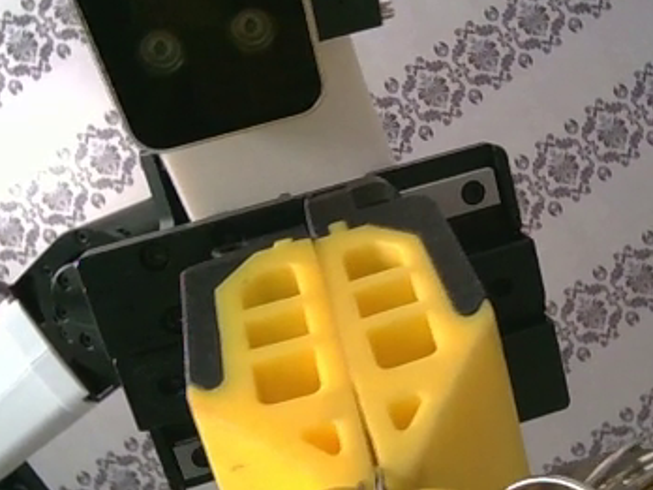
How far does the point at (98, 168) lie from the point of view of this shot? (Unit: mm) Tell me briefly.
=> Its depth is about 738 mm.
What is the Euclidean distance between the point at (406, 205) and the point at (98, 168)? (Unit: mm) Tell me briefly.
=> Close to 637 mm.
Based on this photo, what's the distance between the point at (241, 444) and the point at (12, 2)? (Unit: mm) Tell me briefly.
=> Looks like 735 mm.
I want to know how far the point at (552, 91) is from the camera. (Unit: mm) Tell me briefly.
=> Depth: 708 mm.
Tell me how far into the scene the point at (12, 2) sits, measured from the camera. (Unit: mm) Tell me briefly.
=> About 733 mm.
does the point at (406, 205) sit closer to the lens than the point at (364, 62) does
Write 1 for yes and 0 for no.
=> 1
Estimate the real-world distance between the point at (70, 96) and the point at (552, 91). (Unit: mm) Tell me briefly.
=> About 469 mm, straight-line.
